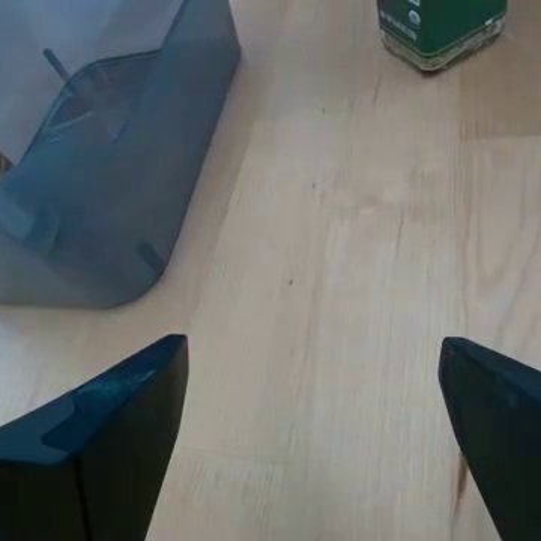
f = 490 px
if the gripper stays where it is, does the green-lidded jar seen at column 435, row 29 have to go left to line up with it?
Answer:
yes
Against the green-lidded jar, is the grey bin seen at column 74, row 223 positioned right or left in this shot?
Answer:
left
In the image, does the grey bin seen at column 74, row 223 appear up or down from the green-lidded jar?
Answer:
down
